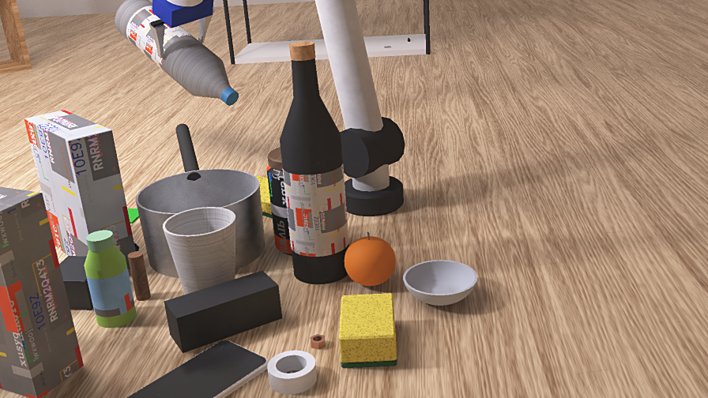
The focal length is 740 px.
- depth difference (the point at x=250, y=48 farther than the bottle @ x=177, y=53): 109cm.
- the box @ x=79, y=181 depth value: 95cm.
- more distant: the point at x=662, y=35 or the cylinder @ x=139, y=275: The point at x=662, y=35.
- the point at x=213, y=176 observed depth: 111cm.
